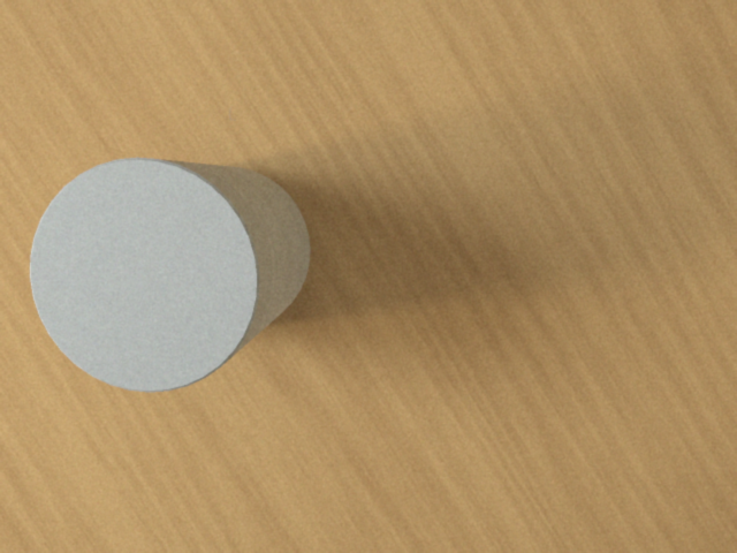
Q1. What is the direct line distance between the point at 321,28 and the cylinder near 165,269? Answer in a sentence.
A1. A straight line from the point at 321,28 to the cylinder near 165,269 would be 8.0 cm long.

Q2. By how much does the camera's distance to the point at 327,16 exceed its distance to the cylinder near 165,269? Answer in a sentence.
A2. The extra depth of the point at 327,16 over the cylinder near 165,269 is 4.6 cm.

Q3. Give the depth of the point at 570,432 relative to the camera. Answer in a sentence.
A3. The point at 570,432 has a depth from the camera of 17.8 cm.

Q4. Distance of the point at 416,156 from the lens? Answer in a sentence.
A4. The point at 416,156 sits 17.2 cm from the camera.

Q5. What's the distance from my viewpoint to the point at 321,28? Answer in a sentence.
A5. The camera is separated from the point at 321,28 by 17.0 cm.

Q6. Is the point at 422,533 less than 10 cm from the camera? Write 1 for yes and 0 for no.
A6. 0

